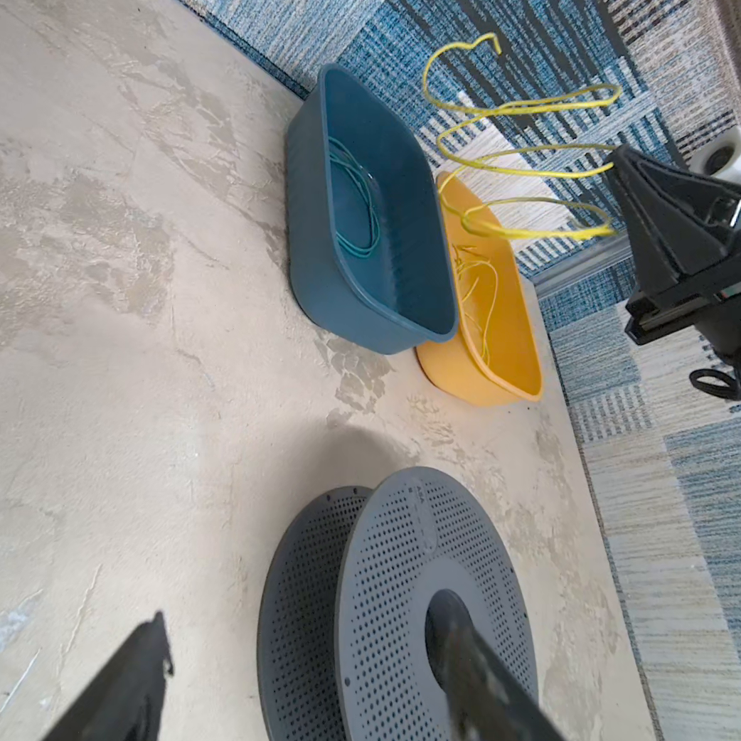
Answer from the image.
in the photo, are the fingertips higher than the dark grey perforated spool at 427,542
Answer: no
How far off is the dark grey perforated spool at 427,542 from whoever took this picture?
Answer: 30.2 centimeters
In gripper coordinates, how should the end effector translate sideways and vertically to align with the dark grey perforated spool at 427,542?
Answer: 7.8 centimeters to the right / 13.4 centimeters down
